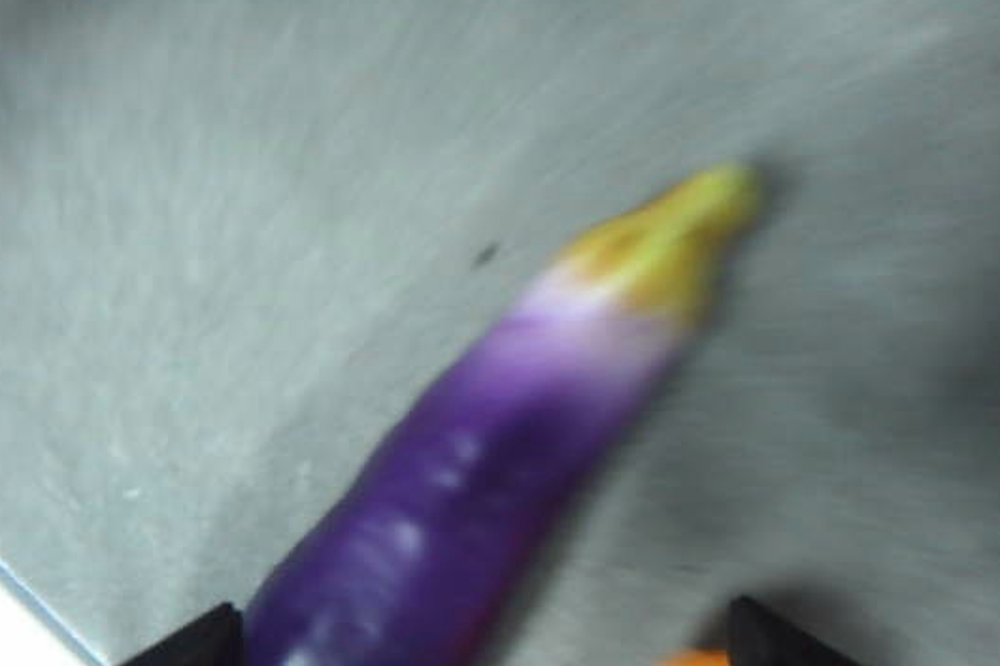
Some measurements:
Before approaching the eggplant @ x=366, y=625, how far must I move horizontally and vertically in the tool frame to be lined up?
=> Left 2.6 cm, down 3.2 cm.
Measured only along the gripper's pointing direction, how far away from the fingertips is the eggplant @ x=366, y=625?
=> 4.7 cm.
